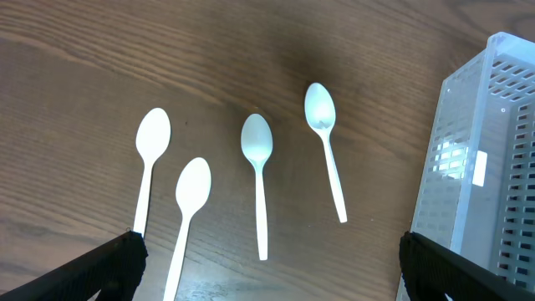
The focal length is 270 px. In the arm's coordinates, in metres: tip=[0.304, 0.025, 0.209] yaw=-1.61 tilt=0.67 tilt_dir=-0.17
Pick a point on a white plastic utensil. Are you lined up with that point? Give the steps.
White plastic utensil: at (257, 139)
Spot straight below the gripper: (247, 220)
Gap right in the image ≈ 0.008 m
Gap up in the image ≈ 0.093 m
Image right, in the arm's axes = (cos(yaw), sin(yaw)) = (cos(-1.61), sin(-1.61)) = (-0.039, -0.999)
Image up, in the arm's axes = (-sin(yaw), cos(yaw)) = (0.999, -0.039)
Move = gap right × image right + gap up × image up = 0.008 × (-0.039, -0.999) + 0.093 × (0.999, -0.039) = (0.093, -0.012) m
Target = tip + move = (0.304, 0.025) + (0.093, -0.012) = (0.397, 0.013) m
Distance to move = √(0.093² + (-0.012)²) = 0.094 m
Lined up (within 0.02 m)? 0.094 ≥ 0.02, so no
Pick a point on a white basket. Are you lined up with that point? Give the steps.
White basket: at (474, 211)
Spot straight below the gripper: (247, 220)
Gap right in the image ≈ 0.276 m
Gap up in the image ≈ 0.011 m
Image right, in the arm's axes = (cos(yaw), sin(yaw)) = (cos(-1.61), sin(-1.61)) = (-0.039, -0.999)
Image up, in the arm's axes = (-sin(yaw), cos(yaw)) = (0.999, -0.039)
Move = gap right × image right + gap up × image up = 0.276 × (-0.039, -0.999) + 0.011 × (0.999, -0.039) = (0.000, -0.276) m
Target = tip + move = (0.304, 0.025) + (0.000, -0.276) = (0.304, -0.251) m
Distance to move = √(0.000² + (-0.276)²) = 0.276 m
Lined up (within 0.02 m)? 0.276 ≥ 0.02, so no
